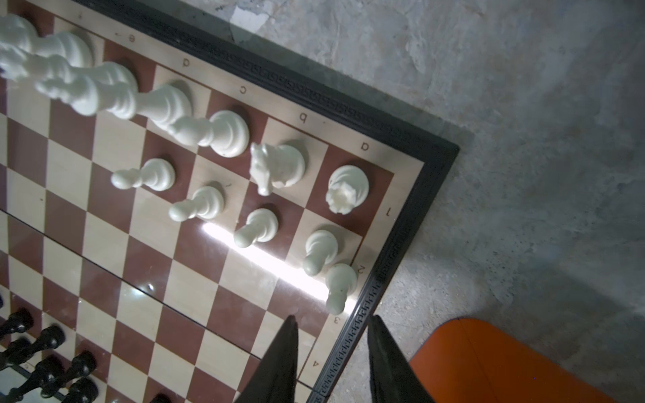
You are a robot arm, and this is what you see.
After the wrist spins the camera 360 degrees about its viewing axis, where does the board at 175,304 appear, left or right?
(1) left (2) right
(1) left
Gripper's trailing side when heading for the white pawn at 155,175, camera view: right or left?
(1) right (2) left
(1) right
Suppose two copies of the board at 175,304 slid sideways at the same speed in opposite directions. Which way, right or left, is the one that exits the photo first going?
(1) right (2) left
(2) left
